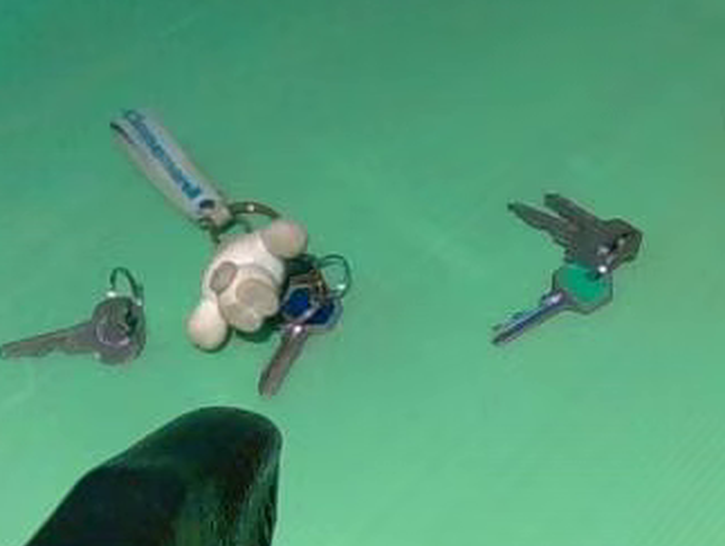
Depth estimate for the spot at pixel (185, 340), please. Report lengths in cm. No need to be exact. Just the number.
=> 34
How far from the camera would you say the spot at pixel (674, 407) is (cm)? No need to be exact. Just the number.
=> 30
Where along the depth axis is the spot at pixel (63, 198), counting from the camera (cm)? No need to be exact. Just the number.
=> 39
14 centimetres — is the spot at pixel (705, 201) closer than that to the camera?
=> No.
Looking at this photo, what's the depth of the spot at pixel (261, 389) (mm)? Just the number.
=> 322
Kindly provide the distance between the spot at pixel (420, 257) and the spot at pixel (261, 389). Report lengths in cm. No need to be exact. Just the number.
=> 8
